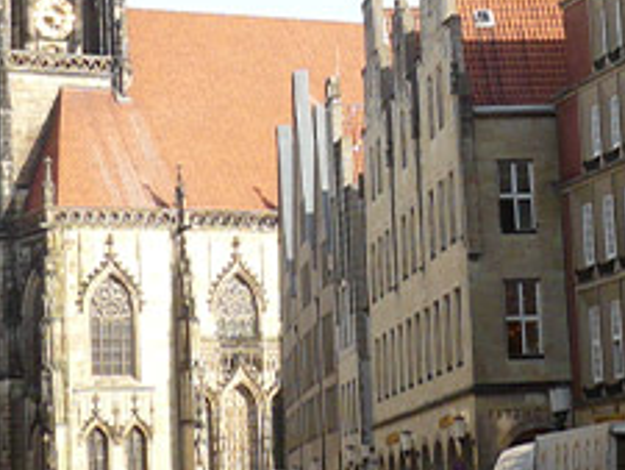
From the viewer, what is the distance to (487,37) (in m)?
57.2

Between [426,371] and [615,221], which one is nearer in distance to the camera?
[615,221]

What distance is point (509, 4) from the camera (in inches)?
2289

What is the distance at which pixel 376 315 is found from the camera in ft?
232

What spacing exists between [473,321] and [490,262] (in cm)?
140

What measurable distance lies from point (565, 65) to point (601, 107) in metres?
4.51

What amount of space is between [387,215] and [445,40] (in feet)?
37.5

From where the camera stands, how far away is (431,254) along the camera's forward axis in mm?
60351

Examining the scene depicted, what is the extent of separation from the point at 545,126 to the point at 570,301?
4179 millimetres

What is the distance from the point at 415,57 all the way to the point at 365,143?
27.7ft

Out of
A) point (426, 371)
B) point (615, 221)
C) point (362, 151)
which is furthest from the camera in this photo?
point (362, 151)

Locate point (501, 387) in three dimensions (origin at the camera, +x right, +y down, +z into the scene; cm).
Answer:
(437, 353, 5569)

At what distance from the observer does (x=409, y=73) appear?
62.3 m

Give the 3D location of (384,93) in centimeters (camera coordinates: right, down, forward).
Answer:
(199, -390, 6596)

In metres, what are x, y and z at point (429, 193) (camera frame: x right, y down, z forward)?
(2.93, -1.05, 60.35)

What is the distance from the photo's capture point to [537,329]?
183 ft

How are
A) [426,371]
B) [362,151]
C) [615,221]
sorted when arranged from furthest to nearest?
[362,151] → [426,371] → [615,221]

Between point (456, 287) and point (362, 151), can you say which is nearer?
point (456, 287)

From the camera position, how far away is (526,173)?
56053 millimetres

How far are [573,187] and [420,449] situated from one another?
11.3m

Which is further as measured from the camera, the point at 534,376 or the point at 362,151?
the point at 362,151

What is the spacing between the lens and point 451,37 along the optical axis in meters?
56.4

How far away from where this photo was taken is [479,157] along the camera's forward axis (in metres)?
55.6
